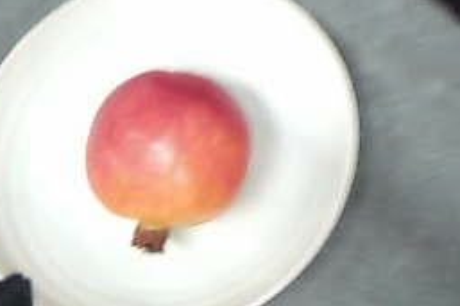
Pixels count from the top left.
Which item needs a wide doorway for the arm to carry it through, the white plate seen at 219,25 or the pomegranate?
The white plate.

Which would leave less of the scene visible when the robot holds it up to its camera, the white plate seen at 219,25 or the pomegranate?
The white plate.

